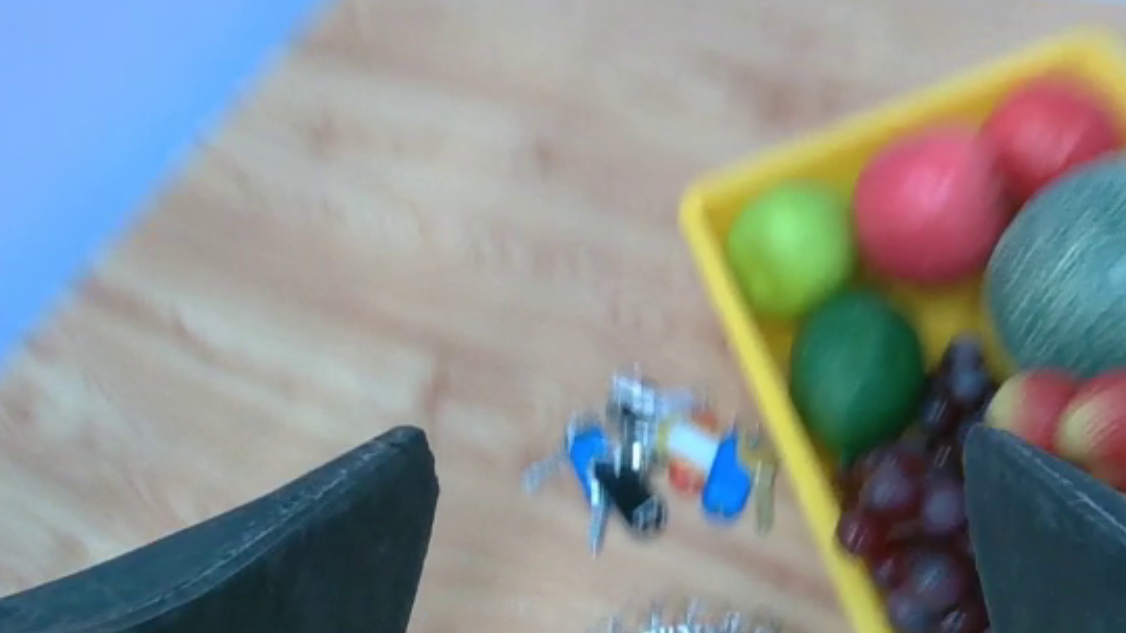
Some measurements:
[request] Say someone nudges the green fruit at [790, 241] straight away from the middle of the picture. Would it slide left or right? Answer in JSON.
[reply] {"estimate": "right"}
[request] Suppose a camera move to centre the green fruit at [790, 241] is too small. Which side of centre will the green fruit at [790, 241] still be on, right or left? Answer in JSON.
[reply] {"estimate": "right"}
